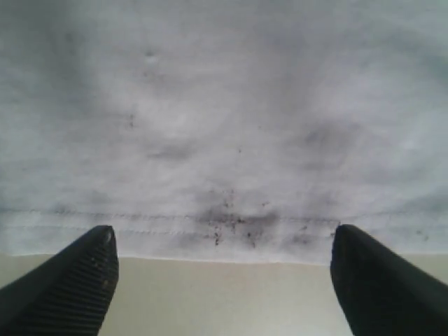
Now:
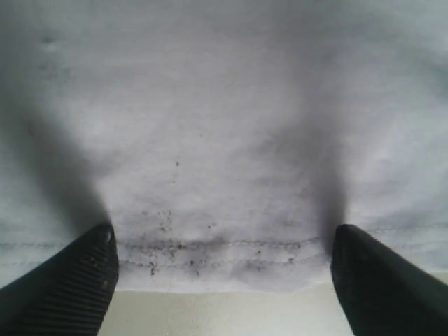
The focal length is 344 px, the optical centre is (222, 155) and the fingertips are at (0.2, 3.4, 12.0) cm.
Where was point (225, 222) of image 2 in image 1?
[277, 201]
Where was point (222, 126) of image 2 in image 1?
[277, 117]
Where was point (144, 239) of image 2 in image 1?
[211, 212]
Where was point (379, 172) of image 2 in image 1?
[406, 161]
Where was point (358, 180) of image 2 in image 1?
[389, 167]
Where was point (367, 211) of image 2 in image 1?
[396, 191]
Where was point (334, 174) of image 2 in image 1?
[369, 162]
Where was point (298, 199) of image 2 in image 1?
[339, 182]
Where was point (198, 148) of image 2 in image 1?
[257, 138]
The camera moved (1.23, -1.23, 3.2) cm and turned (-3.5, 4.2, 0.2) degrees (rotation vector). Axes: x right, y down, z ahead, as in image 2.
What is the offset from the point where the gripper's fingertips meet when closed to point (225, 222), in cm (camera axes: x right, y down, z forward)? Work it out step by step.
Same point in image 1: (277, 201)
Lens distortion: small
Corrected for the turn = (277, 201) rotated by (3.5, -4.2, -0.2) degrees = (251, 179)
Shift in y = 179 - 222 = -43 px
Pixels from centre = 179 - 155 = 24 px
Depth = (focal length * move down - pixels from centre * move ahead) / shift = (344 * (-1.23) - 24 * 3.2) / (-43) = (-423.12 - 76.8) / (-43) = -499.92 / (-43) = 11.6 cm
Right of the camera = (x - centre x) * depth / focal length = (225 - 222) * 11.6 / 344 = 0.1 cm
Down from the camera = (y - centre y) * depth / focal length = (222 - 155) * 11.6 / 344 = 2.3 cm
Offset = (right, down, depth) - fingertips = (0.1, 2.3, 11.6) - (0.2, 3.4, 12.0) = (-0.1, -1.1, -0.4) cm
Between the fingers? maybe
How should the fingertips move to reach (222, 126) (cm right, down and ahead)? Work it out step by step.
Same point in image 1: (277, 117)
Lens distortion: small
Corrected for the turn = (277, 117) rotated by (3.5, -4.2, -0.2) degrees = (252, 96)
Shift in x = 252 - 222 = 30 px
Pixels from centre = 252 - 222 = 30 px
Depth = (focal length * move right - pixels from centre * move ahead) / shift = (344 * 1.23 - 30 * 3.2) / 30 = (423.12 - 96) / 30 = 327.12 / 30 = 10.9 cm
Right of the camera = (x - centre x) * depth / focal length = (222 - 222) * 10.9 / 344 = 0.0 cm
Down from the camera = (y - centre y) * depth / focal length = (126 - 155) * 10.9 / 344 = -0.9 cm
Offset = (right, down, depth) - fingertips = (0.0, -0.9, 10.9) - (0.2, 3.4, 12.0) = (-0.2, -4.3, -1.1) cm
Between the fingers? no
